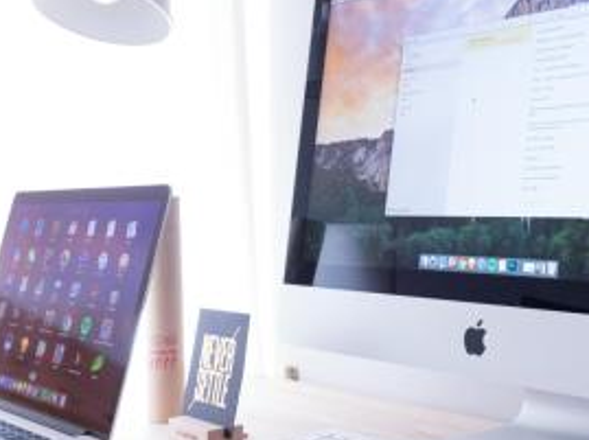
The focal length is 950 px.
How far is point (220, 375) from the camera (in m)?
0.97
